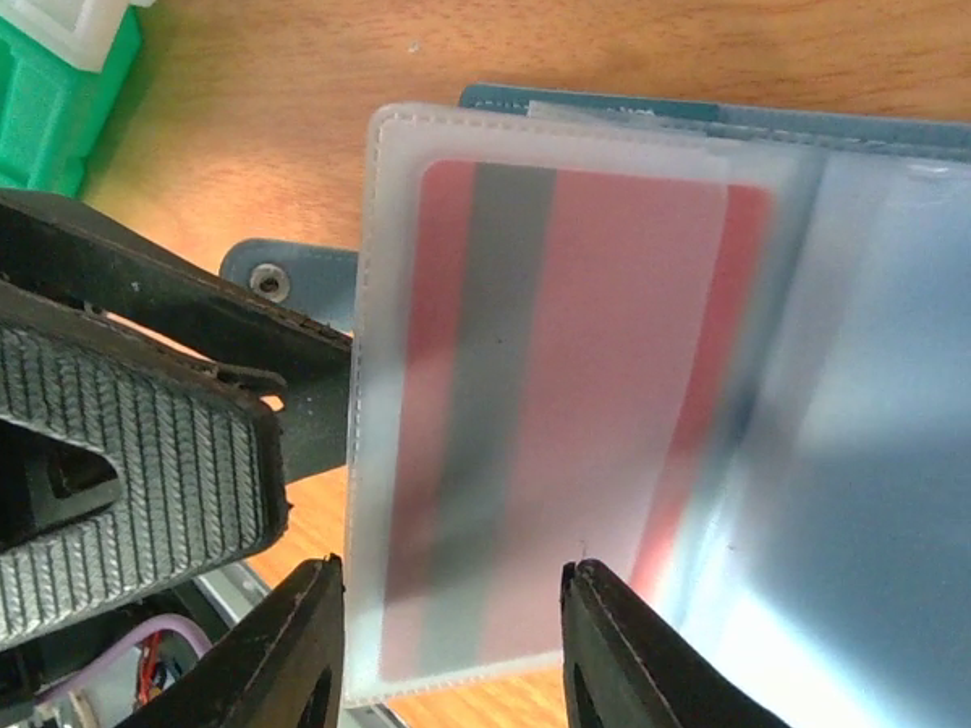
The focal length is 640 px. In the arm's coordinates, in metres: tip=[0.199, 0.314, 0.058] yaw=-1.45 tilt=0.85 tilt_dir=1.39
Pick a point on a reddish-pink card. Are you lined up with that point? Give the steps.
Reddish-pink card: pixel (583, 389)
Going straight down, the gripper lands at: (462, 587)
Error right in the image: about 0.010 m
Error up in the image: about 0.031 m
Image right, in the arm's axes = (cos(yaw), sin(yaw)) = (cos(-1.45), sin(-1.45)) = (0.121, -0.993)
Image up, in the arm's axes = (-sin(yaw), cos(yaw)) = (0.993, 0.121)
Move = error right * image right + error up * image up = 0.010 * (0.121, -0.993) + 0.031 * (0.993, 0.121) = (0.032, -0.006) m
Goal = tip + move = (0.199, 0.314) + (0.032, -0.006) = (0.231, 0.308) m
Distance to move = sqrt(0.032^2 + (-0.006)^2) = 0.033 m
Lined up (within 0.02 m)? 0.033 >= 0.02, so no
